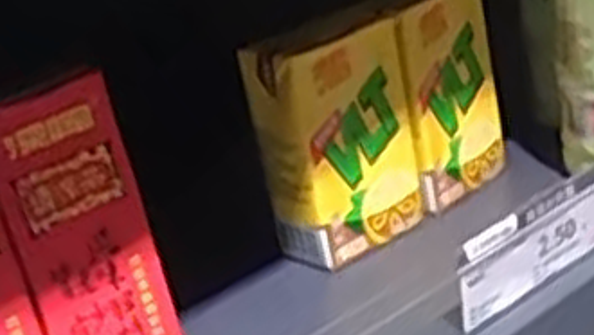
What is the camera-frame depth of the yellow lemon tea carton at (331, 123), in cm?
58.6
